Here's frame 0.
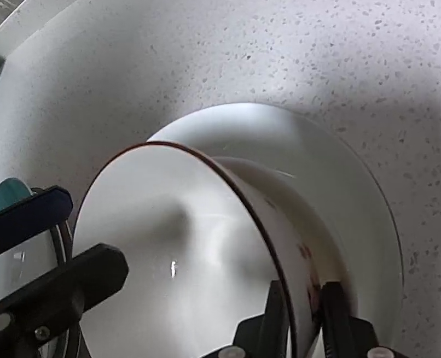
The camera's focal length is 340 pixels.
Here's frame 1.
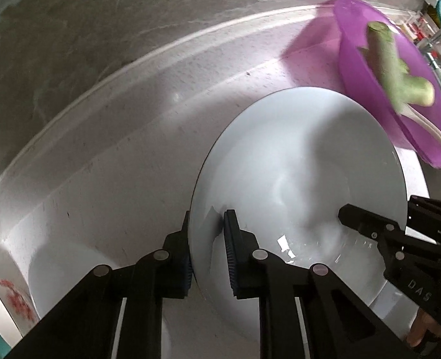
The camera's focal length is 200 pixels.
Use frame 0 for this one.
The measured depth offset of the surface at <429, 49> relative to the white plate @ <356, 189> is 45 mm.
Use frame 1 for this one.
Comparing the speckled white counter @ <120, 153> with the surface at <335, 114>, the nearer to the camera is the surface at <335, 114>.
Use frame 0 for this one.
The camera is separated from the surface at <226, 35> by 250 mm.
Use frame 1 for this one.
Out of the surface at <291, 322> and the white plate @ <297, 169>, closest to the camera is the surface at <291, 322>.
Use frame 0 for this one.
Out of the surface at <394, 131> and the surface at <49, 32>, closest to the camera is the surface at <394, 131>.
